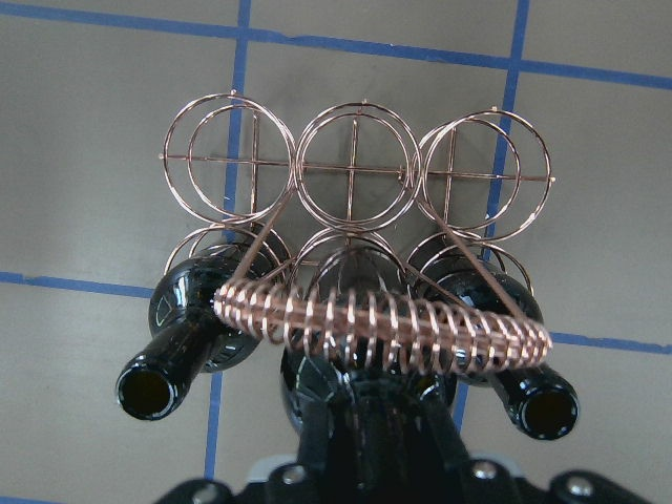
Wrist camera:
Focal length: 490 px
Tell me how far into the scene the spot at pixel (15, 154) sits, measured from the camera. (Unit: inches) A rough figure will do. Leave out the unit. 17
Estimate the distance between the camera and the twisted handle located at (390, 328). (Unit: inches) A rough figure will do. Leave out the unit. 6
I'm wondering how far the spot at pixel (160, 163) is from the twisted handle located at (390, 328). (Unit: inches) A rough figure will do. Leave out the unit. 14
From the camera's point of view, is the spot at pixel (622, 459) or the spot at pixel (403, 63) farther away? spot at pixel (622, 459)
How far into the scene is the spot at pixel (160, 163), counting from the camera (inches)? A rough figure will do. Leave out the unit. 17
